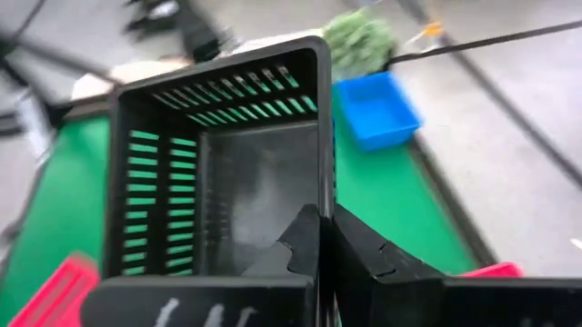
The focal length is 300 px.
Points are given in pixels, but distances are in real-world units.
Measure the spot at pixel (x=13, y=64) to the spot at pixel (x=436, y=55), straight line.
~2212 millimetres

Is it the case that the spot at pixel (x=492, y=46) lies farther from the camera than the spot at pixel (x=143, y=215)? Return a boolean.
true

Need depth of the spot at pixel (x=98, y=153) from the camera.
~621 millimetres

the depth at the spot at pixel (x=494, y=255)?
~416 millimetres

